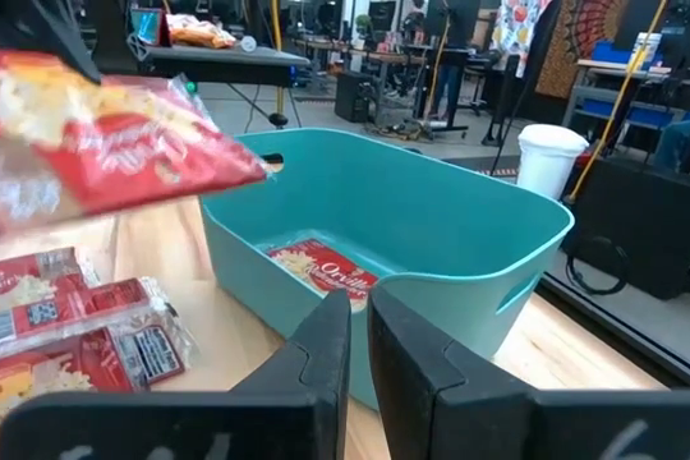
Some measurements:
[request] left shift needed to align gripper with the basket near x=429, y=230? Write 1 for yes and 0 for no.
[reply] 0
[request] What forward distance along the tool axis separates the fingertips from the basket near x=429, y=230 in cm? Roughly is fine.
[reply] 27 centimeters.
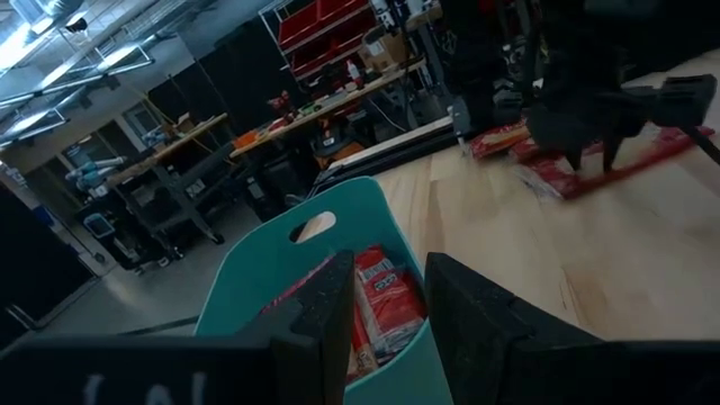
[request] left shift needed to align gripper with the basket near x=260, y=282? Write 1 for yes and 0 for no.
[reply] 1
[request] What forward distance along the tool axis separates the fingertips from the basket near x=260, y=282 in cm? Roughly is fine.
[reply] 26 centimeters.
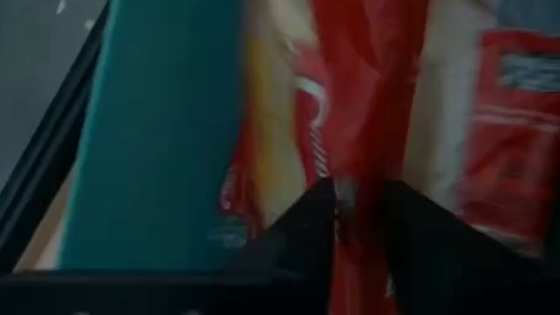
[request] left shift needed to align gripper with the basket near x=159, y=90? Write 1 for yes and 0 for no.
[reply] 1
[request] What forward distance along the tool axis separates the fingertips from the basket near x=159, y=90 in cm? Roughly is fine.
[reply] 6 centimeters.
